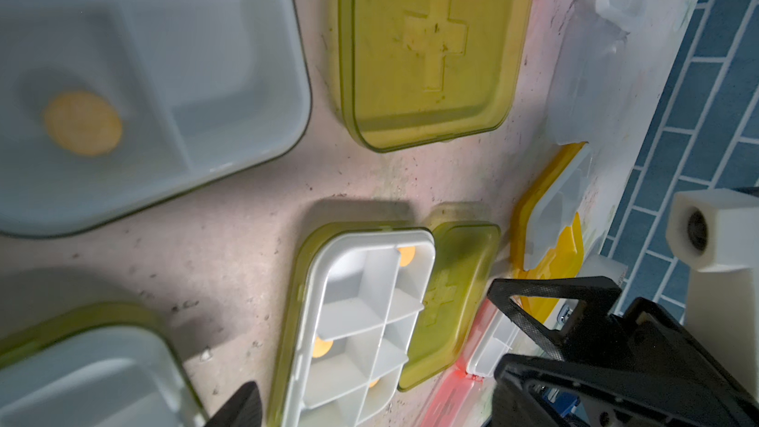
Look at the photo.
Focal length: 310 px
Query: How far would the fingers have to move in a straight line to touch the white tray at (363, 305)?
Result: 0.041 m
